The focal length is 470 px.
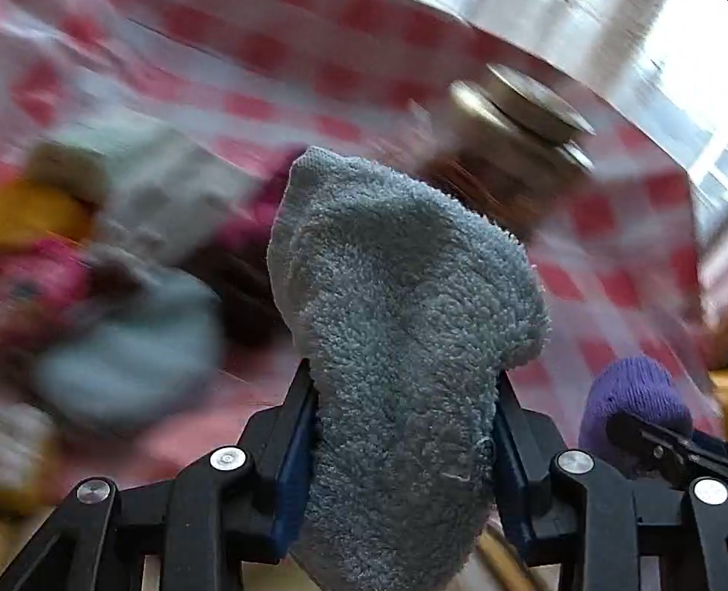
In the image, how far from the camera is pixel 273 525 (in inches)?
2.78

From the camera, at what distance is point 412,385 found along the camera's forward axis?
98 millimetres

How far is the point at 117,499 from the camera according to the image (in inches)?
2.73

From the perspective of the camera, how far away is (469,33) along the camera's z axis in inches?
24.03

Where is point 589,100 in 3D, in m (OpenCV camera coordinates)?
(0.356, -0.305, 0.632)

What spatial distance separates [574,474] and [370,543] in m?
0.04

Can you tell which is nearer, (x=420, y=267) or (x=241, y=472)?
(x=241, y=472)

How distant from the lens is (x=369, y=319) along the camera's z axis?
103mm

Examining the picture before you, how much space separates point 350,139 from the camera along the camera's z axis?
1.763 ft

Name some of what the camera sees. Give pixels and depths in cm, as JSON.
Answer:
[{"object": "pale blue terry sock", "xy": [400, 335], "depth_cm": 10.3}]

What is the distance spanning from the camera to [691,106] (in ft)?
3.42

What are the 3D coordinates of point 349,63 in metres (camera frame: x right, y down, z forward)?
(-0.025, -0.320, 0.591)

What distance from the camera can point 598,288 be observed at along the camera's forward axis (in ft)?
1.68

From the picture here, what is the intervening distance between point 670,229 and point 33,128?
0.71 m

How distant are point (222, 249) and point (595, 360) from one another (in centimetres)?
34.6

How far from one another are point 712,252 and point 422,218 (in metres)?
1.68

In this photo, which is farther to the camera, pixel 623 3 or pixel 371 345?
pixel 623 3
